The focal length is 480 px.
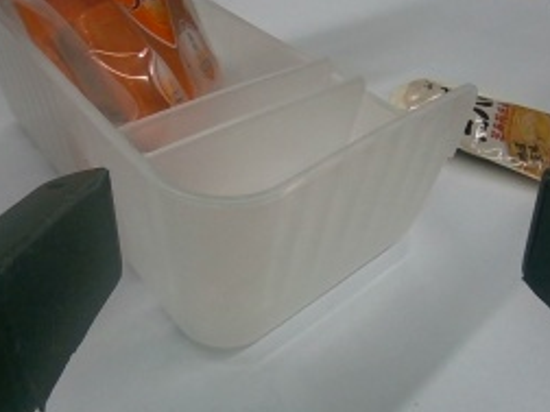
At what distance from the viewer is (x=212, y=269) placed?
13.7cm

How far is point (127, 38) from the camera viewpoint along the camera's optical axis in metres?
0.193

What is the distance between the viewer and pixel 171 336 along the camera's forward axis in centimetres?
19.0

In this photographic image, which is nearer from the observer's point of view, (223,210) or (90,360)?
(223,210)

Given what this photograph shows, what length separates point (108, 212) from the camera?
0.288 ft

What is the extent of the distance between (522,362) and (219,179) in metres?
0.150

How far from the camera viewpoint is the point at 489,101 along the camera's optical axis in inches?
12.68

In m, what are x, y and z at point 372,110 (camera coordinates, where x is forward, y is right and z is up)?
(0.236, 0.049, 0.048)

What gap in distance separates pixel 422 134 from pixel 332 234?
0.155 feet

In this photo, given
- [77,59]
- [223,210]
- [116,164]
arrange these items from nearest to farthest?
[223,210] < [116,164] < [77,59]

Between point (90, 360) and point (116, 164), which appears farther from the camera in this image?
point (90, 360)

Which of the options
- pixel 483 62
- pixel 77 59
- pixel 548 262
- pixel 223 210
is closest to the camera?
pixel 548 262

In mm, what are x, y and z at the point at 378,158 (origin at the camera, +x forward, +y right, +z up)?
(151, 33, 15)

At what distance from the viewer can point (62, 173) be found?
247mm

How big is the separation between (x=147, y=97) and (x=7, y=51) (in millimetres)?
62

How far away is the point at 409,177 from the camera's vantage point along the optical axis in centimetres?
18.2

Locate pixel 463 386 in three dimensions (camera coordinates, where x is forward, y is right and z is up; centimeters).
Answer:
(18.3, 7.4, -7.1)

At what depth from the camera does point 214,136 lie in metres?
0.191

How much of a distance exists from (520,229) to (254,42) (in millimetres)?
188

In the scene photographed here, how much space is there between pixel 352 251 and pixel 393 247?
2.01 inches

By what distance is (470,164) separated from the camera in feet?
0.967

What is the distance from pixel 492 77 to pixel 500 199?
166 millimetres
